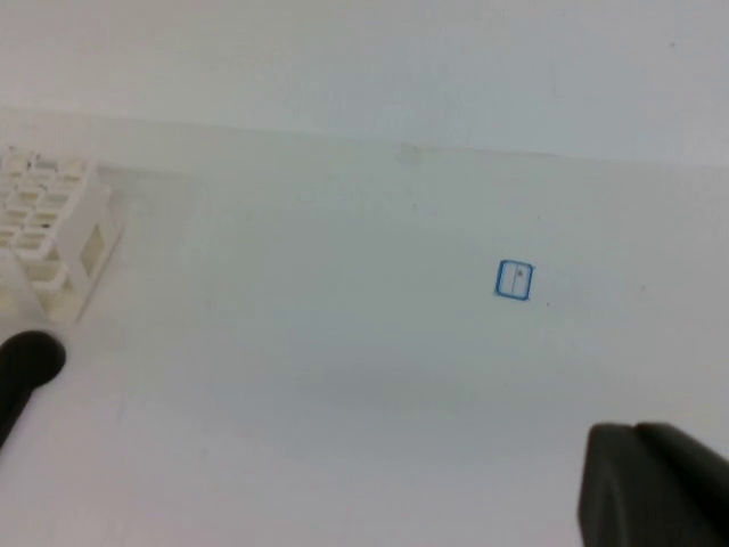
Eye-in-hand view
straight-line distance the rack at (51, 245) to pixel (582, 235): 40.1 cm
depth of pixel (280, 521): 39.5 cm
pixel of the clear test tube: No clear test tube visible
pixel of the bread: Bread not found
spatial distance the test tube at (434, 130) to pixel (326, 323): Not in frame
